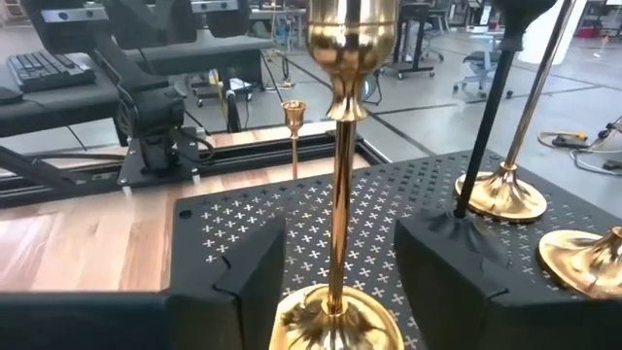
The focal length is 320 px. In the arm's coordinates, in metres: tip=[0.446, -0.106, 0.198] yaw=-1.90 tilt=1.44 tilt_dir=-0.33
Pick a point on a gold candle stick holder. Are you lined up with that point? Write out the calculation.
Gold candle stick holder: pixel (340, 45)
Spot straight below the gripper: (341, 229)
Offset right in the picture: about -0.004 m
Offset up in the picture: about -0.008 m (as if seen from straight overhead; perspective puts the point's pixel above the landing spot)
Picture right, in the arm's axes = (cos(yaw), sin(yaw)) = (cos(-1.90), sin(-1.90)) = (-0.323, -0.946)
Picture up, in the arm's axes = (-sin(yaw), cos(yaw)) = (0.946, -0.323)
Move = offset right * picture right + offset up * picture up = -0.004 * (-0.323, -0.946) + (-0.008) * (0.946, -0.323) = (-0.006, 0.006) m
New position = tip + move = (0.446, -0.106) + (-0.006, 0.006) = (0.440, -0.100) m
Length of the move = sqrt((-0.006)^2 + 0.006^2) = 0.008 m
Lined up (within 0.02 m)? 0.008 < 0.02, so yes
